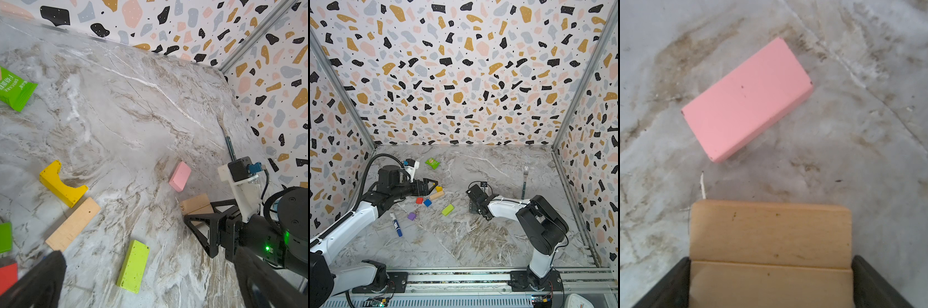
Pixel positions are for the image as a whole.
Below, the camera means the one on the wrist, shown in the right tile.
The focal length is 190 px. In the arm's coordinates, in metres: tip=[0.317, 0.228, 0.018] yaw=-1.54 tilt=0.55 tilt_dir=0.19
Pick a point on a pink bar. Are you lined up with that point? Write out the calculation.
Pink bar: at (747, 100)
Where the gripper would land: (769, 266)
Offset right in the image ≈ -0.010 m
Offset up in the image ≈ 0.076 m
Image right, in the arm's axes = (cos(yaw), sin(yaw)) = (cos(-1.54), sin(-1.54)) = (0.031, -1.000)
Image up, in the arm's axes = (-sin(yaw), cos(yaw)) = (1.000, 0.031)
Move = offset right × image right + offset up × image up = -0.010 × (0.031, -1.000) + 0.076 × (1.000, 0.031) = (0.076, 0.012) m
New position = tip + move = (0.317, 0.228) + (0.076, 0.012) = (0.393, 0.240) m
Length of the move = √(0.076² + 0.012²) = 0.077 m
Lined up (within 0.02 m)? 0.077 ≥ 0.02, so no
